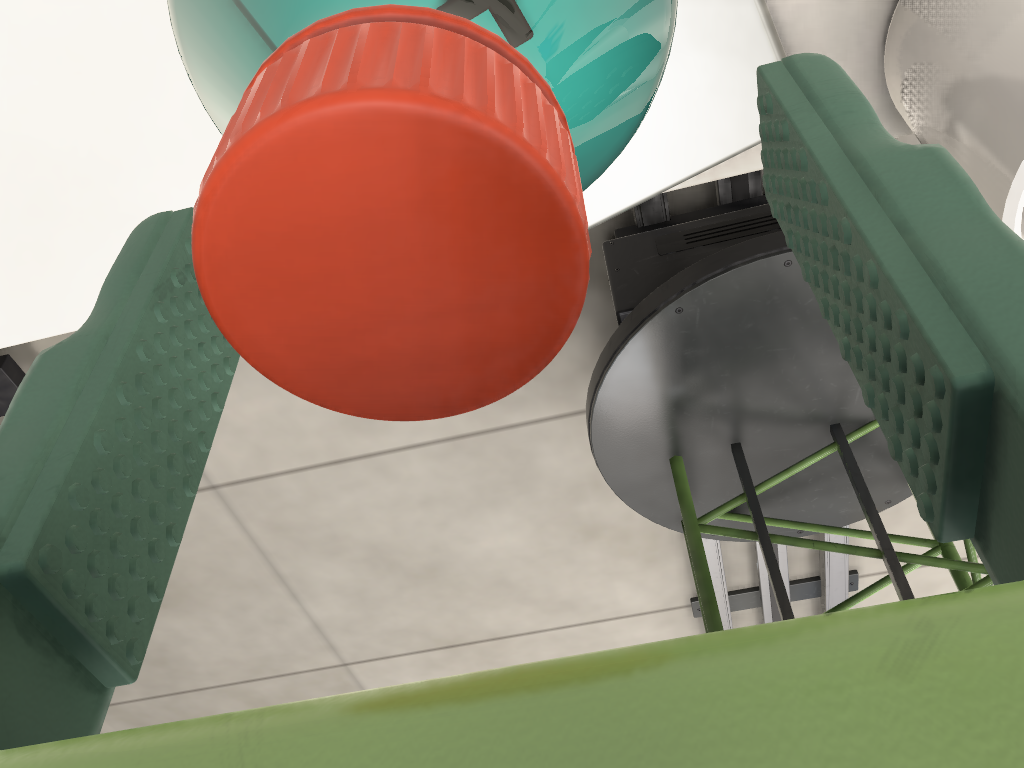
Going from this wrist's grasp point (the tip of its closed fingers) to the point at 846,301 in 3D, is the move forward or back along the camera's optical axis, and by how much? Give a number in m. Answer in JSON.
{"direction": "back", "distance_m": 0.041}

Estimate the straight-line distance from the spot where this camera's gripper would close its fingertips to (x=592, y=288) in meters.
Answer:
1.127

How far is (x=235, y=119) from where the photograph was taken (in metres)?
0.071

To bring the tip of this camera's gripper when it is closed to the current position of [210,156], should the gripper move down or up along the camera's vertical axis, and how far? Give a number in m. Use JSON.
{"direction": "up", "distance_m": 0.038}

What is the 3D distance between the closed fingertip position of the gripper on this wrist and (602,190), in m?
0.138

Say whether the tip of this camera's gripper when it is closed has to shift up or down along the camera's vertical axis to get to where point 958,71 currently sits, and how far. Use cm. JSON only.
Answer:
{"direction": "up", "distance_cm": 4.3}

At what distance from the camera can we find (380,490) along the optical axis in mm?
1534

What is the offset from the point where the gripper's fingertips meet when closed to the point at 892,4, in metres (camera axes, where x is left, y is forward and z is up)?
(-0.109, 0.104, 0.073)

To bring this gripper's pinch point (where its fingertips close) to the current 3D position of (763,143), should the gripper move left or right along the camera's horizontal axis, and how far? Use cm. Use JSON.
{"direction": "right", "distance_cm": 4.2}

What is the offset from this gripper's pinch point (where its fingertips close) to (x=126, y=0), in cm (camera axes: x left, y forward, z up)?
(9.7, 9.6, 7.1)

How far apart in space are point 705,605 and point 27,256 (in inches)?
31.93

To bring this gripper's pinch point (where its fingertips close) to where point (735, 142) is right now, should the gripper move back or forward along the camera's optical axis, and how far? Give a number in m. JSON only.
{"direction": "forward", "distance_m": 0.122}

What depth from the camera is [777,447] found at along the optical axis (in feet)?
3.651

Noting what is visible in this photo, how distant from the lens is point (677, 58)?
247mm

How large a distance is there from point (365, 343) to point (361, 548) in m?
1.616

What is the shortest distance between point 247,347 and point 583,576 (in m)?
1.701

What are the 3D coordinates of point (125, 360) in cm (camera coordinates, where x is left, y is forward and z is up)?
(4.8, 11.1, 0.3)

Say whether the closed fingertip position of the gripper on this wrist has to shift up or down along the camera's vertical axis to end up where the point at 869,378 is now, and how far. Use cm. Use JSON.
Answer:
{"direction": "down", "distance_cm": 3.0}

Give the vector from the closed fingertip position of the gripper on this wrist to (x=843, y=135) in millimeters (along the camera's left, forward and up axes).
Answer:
(-44, -36, -1)

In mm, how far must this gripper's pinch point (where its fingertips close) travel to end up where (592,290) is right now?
1130
